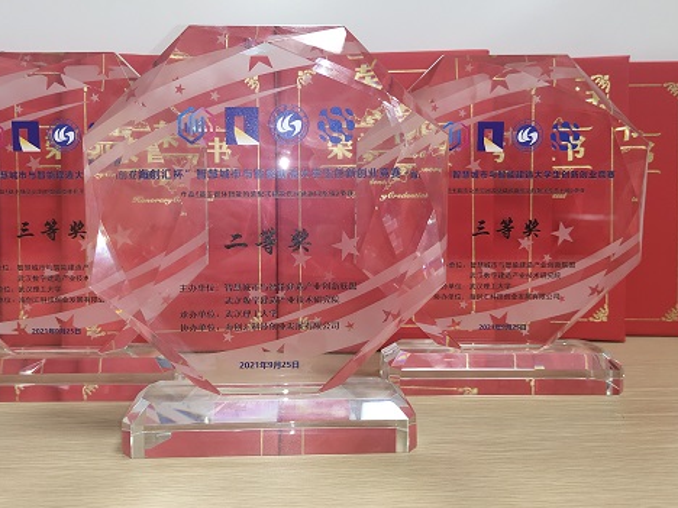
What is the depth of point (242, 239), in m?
0.324
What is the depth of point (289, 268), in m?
0.324
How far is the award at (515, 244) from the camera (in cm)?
43.7
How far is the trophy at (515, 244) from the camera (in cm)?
43.7
